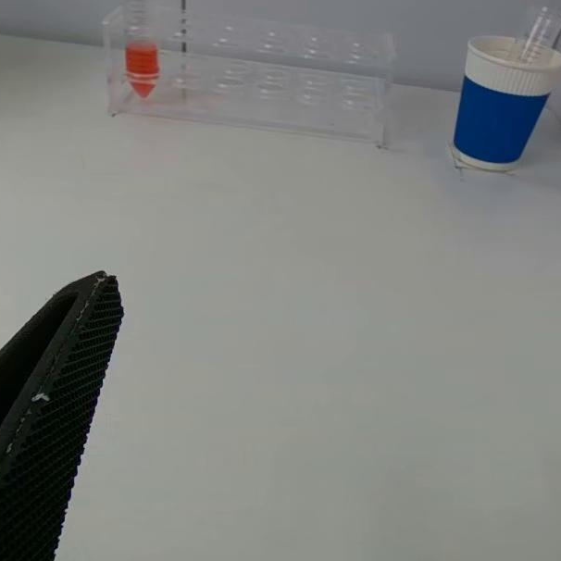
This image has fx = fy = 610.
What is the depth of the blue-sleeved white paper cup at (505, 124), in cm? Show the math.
True size ≈ 8.6 cm
Edge pixels: (498, 169), (515, 62)
Size in the image = √((515 - 498)² + (169 - 62)²) = 108 px
Depth = focal length × true size / size in the image = 610 × 8.6 / 108 = 48.6 cm
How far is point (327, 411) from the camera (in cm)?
28.0
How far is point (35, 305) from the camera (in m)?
0.315
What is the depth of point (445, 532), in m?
0.237
